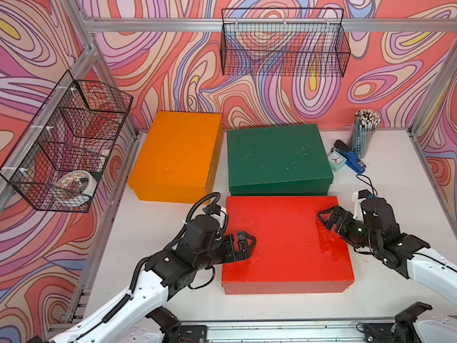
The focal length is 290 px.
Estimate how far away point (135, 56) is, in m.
1.01
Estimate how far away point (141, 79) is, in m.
1.08
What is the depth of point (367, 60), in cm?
102.6
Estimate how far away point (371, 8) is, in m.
0.90
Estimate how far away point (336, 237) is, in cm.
79.9
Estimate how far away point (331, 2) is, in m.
0.89
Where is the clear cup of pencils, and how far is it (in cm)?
(366, 121), 100.7 cm
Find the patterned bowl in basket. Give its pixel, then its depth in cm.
(73, 189), 70.6 cm
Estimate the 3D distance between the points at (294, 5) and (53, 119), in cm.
74.0
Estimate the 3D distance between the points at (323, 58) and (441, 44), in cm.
38.4
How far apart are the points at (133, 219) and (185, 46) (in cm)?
60.3
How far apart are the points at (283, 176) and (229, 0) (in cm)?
56.1
